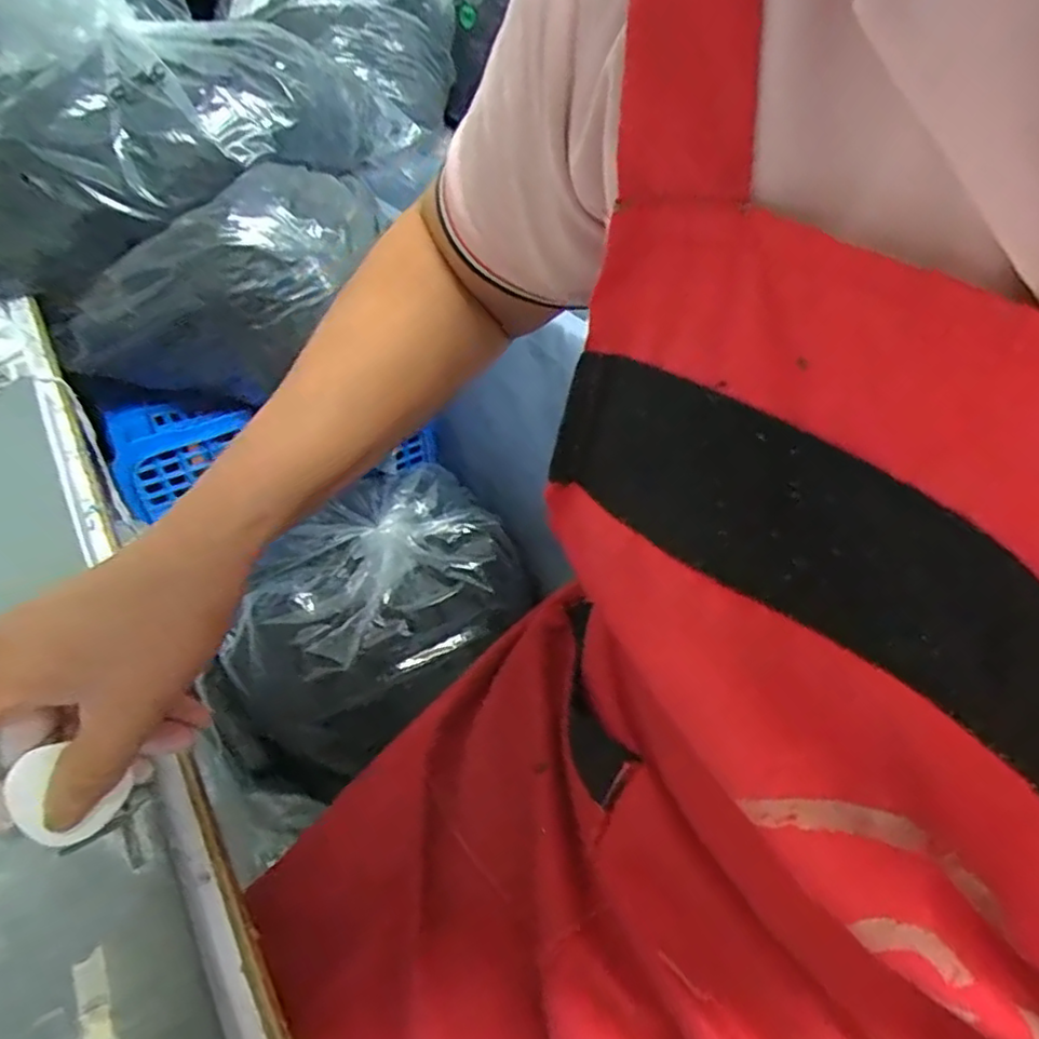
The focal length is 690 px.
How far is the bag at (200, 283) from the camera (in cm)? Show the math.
Edges: (66, 366), (372, 196)
Physical span ≈ 38.5 cm
Apparent span = √((372 - 66)² + (366 - 196)²) = 350 px
Depth = focal length × physical span / apparent span = 690 × 38.5 / 350 = 75.9 cm
